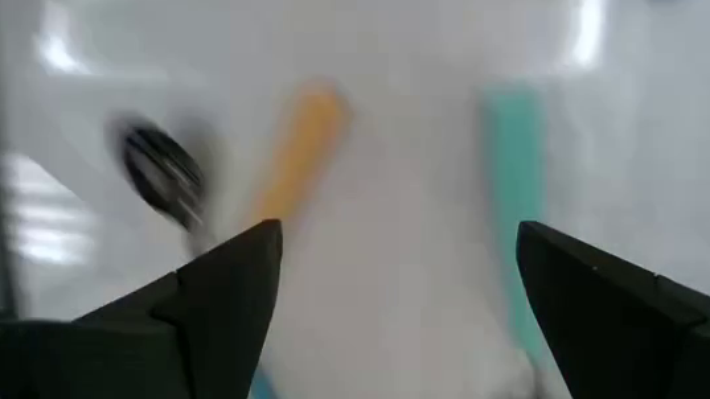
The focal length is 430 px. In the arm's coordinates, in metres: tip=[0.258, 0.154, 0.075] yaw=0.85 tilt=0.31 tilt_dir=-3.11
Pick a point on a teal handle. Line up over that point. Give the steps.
Teal handle: pixel (513, 152)
Spot straight below the gripper: (425, 185)
Error right in the picture ≈ 0.036 m
Error up in the picture ≈ 0.015 m
Picture right, in the arm's axes = (cos(yaw), sin(yaw)) = (cos(0.85), sin(0.85)) = (0.660, 0.751)
Picture up, in the arm's axes = (-sin(yaw), cos(yaw)) = (-0.751, 0.660)
Move = error right × picture right + error up × picture up = 0.036 × (0.660, 0.751) + 0.015 × (-0.751, 0.660) = (0.012, 0.037) m
Target = tip + move = (0.258, 0.154) + (0.012, 0.037) = (0.270, 0.191) m
Distance to move = √(0.012² + 0.037²) = 0.039 m
Lined up to begin with (within 0.02 m)? 0.039 ≥ 0.02, so no
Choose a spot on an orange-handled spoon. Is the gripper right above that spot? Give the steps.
Orange-handled spoon: pixel (304, 136)
Spot straight below the gripper: (425, 185)
Error right in the picture ≈ -0.053 m
Error up in the picture ≈ 0.021 m
Picture right, in the arm's axes = (cos(yaw), sin(yaw)) = (cos(0.85), sin(0.85)) = (0.660, 0.751)
Picture up, in the arm's axes = (-sin(yaw), cos(yaw)) = (-0.751, 0.660)
Move = error right × picture right + error up × picture up = -0.053 × (0.660, 0.751) + 0.021 × (-0.751, 0.660) = (-0.051, -0.026) m
Target = tip + move = (0.258, 0.154) + (-0.051, -0.026) = (0.207, 0.128) m
Distance to move = √((-0.051)² + (-0.026)²) = 0.057 m
Lined up (within 0.02 m)? 0.057 ≥ 0.02, so no
